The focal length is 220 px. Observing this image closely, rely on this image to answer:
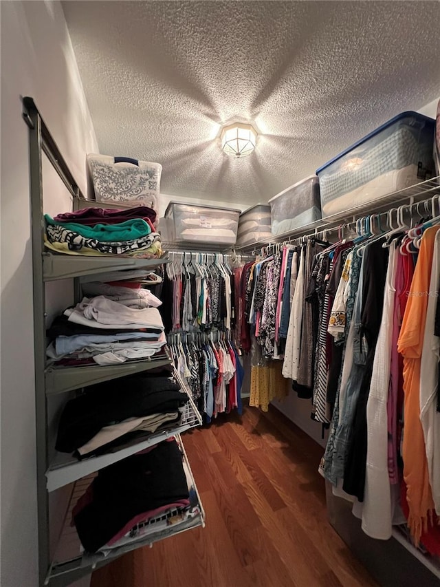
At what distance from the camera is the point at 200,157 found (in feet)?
5.75

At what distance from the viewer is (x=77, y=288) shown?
110 cm

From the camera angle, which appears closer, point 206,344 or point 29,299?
point 29,299

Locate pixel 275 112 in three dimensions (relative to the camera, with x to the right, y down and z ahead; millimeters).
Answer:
(318, -1038, 1285)

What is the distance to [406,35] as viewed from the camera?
90 cm

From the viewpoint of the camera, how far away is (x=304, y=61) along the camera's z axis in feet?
3.27

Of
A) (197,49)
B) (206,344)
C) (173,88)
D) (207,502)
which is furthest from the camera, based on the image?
(206,344)

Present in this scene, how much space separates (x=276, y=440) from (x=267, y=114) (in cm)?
244

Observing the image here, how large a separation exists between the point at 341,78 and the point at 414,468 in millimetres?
1675

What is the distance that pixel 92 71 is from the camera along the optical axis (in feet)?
3.38

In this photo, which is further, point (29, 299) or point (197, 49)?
point (197, 49)

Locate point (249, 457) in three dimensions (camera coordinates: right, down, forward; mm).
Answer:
(238, 1302, 1782)

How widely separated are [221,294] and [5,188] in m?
1.74

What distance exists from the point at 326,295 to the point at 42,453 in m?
1.30

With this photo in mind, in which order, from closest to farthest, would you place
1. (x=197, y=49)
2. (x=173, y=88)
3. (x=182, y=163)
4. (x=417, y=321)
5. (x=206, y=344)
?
1. (x=417, y=321)
2. (x=197, y=49)
3. (x=173, y=88)
4. (x=182, y=163)
5. (x=206, y=344)

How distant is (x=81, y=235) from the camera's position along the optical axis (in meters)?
0.69

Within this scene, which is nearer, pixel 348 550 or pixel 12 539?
pixel 12 539

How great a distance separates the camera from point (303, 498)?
143cm

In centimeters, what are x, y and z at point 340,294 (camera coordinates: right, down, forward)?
(59, 0, 110)

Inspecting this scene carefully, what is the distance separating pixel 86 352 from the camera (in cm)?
74

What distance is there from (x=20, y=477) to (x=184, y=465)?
598 mm

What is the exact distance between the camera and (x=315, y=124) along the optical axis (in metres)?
1.39

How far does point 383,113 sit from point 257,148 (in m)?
0.76
